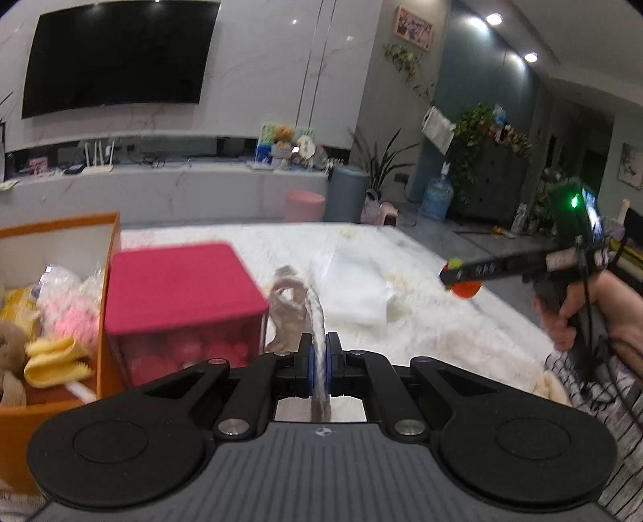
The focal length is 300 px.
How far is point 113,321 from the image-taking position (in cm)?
16.0

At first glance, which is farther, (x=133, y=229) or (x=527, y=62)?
(x=527, y=62)

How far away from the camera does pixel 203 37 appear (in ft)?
4.04

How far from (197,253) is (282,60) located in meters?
1.91

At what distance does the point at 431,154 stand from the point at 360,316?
104.17 inches

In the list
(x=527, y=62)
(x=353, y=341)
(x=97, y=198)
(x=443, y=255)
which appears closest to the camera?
(x=353, y=341)

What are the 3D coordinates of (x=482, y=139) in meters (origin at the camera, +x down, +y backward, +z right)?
(-1.285, -2.473, 1.569)

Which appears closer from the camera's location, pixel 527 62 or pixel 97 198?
pixel 97 198

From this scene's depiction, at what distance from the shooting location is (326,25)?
5.180ft

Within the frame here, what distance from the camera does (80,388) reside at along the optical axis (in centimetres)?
16.9

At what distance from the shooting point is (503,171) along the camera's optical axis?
282.4cm

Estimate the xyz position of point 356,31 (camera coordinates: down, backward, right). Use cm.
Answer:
(-174.7, -169.2, 23.8)

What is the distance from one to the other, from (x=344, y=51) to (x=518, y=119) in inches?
108.11

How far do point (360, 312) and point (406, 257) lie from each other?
31.7 cm

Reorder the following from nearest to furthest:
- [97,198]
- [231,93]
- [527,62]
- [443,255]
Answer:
1. [97,198]
2. [231,93]
3. [443,255]
4. [527,62]

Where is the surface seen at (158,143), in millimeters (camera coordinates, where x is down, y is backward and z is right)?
(-778, -1536, -1017)

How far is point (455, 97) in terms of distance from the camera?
239.1cm

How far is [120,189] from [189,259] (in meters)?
1.53

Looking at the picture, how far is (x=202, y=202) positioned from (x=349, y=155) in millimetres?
1194

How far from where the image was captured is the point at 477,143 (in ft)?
8.11

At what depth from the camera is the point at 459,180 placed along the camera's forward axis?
268.8 cm

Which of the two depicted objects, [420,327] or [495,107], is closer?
[420,327]

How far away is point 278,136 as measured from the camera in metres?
1.82
